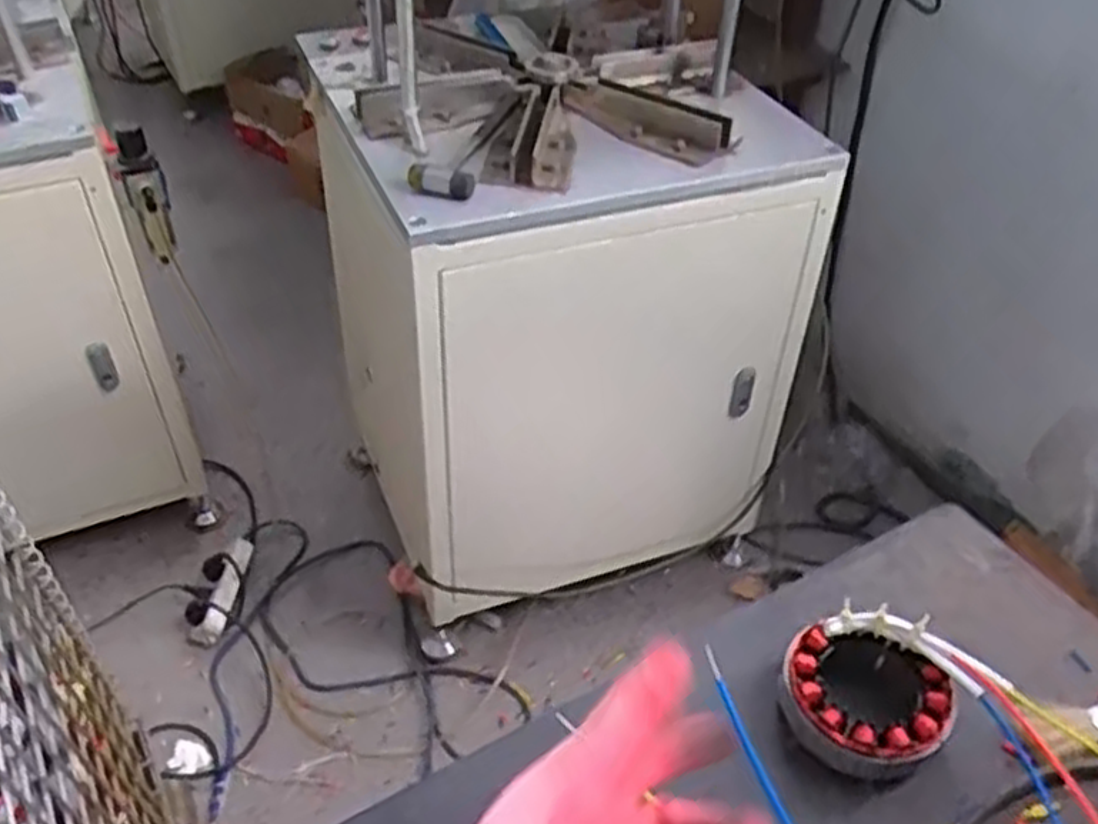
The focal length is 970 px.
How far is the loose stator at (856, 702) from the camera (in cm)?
53.2
